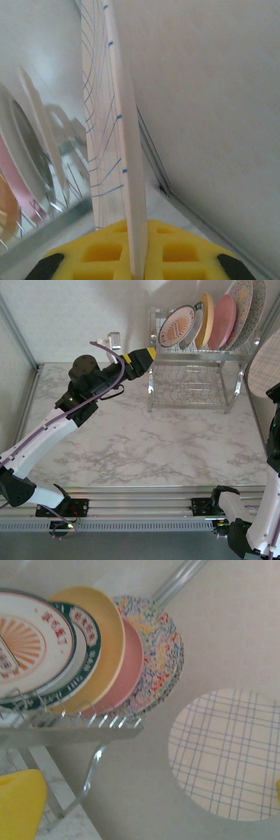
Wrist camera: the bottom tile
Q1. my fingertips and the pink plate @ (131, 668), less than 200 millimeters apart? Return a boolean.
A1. false

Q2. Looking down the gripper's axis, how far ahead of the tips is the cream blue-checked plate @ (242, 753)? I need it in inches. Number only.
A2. 10.9

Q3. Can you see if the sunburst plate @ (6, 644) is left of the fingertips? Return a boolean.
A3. true

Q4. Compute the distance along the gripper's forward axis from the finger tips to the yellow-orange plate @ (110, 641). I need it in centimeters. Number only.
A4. 27.6

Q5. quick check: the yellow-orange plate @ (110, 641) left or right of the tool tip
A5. left

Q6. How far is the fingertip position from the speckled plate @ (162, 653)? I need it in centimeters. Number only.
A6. 37.0

